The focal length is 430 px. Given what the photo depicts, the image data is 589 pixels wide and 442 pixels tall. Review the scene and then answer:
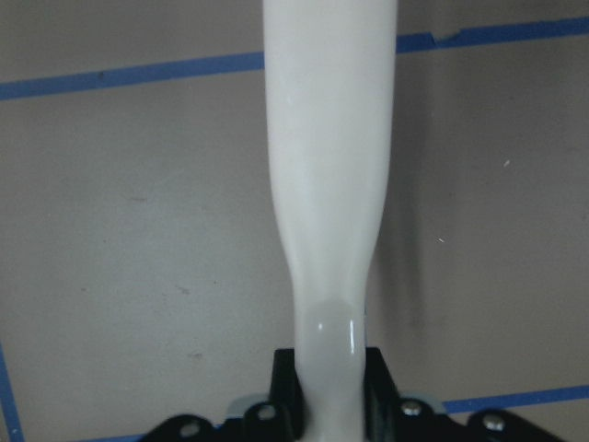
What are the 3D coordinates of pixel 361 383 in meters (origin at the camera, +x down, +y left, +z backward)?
(0.056, -0.021, -0.145)

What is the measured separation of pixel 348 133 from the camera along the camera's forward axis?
0.140 m

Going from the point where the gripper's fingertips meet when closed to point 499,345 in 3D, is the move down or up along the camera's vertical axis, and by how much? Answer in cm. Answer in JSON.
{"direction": "down", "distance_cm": 2.5}

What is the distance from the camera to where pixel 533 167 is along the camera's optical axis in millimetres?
260

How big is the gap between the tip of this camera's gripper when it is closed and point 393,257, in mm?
124

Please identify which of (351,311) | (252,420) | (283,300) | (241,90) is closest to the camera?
(252,420)

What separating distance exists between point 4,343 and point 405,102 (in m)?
0.296

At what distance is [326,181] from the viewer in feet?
0.462

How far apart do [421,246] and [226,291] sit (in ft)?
0.415

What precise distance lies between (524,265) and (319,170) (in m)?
0.194

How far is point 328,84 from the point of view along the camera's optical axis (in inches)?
5.39

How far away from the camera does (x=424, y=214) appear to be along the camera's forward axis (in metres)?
0.264

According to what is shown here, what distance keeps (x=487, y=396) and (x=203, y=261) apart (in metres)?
0.211

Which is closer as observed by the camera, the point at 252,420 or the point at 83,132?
the point at 252,420

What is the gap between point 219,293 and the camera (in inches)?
10.66

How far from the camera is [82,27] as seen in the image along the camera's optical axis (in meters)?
0.239

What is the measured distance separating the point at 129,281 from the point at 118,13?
0.158m

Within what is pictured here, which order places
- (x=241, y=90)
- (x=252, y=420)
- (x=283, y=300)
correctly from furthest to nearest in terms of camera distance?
(x=283, y=300) > (x=241, y=90) > (x=252, y=420)

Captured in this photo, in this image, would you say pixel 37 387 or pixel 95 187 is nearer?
pixel 95 187

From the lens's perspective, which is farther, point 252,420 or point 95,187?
point 95,187

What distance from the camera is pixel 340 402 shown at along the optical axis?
0.468ft

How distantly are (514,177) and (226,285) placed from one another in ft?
0.627

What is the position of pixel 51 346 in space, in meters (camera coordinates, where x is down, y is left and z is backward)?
(0.084, 0.162, -0.276)

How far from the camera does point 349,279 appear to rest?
0.476 feet

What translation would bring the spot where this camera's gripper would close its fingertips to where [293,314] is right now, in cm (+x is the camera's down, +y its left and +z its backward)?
(0.2, 1.5, -11.5)

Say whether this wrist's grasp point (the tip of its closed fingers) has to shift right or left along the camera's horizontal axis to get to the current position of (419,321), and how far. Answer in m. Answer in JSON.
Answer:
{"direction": "right", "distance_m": 0.067}

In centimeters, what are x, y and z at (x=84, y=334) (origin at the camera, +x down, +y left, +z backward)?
(7.5, 14.0, -27.4)
